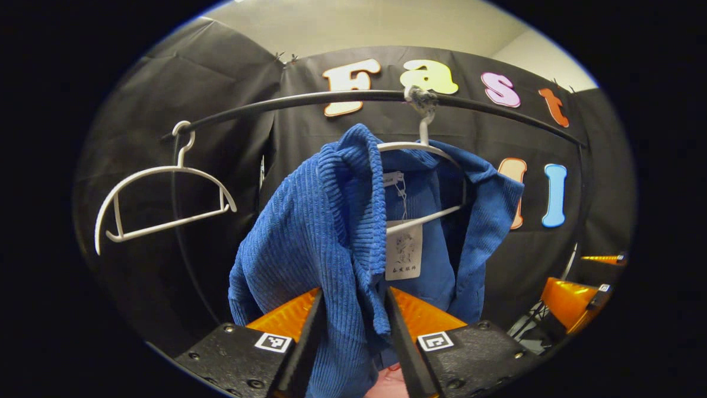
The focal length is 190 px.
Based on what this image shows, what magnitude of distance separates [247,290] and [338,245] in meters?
0.094

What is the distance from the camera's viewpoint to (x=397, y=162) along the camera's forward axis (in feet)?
0.629

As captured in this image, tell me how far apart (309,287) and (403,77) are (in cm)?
90.1

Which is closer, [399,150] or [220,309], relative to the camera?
[399,150]

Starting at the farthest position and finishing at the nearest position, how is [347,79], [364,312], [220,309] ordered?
[347,79] → [220,309] → [364,312]

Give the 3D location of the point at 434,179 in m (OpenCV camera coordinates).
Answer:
(0.101, -0.028, 0.221)

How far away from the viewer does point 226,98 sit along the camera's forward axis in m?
0.486

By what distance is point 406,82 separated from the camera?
0.651 m

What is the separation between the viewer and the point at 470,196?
0.230m

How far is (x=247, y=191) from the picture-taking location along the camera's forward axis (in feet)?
2.190

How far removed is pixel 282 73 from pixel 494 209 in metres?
1.160

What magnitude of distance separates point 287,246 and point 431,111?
0.728ft

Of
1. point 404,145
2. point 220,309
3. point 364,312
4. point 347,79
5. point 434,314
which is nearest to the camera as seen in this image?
point 434,314

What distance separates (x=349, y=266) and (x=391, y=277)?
4.30 inches

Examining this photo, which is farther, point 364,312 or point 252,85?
point 252,85

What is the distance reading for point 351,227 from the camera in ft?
0.418

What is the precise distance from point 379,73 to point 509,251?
3.388 ft

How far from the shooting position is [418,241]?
20.3 centimetres

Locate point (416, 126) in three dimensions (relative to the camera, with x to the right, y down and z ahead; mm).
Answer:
(243, -322, 663)

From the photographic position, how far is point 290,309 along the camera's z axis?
9.2 centimetres

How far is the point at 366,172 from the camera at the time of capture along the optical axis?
126mm

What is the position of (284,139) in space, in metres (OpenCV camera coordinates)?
(-0.300, -0.297, 0.757)

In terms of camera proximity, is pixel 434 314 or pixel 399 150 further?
pixel 399 150
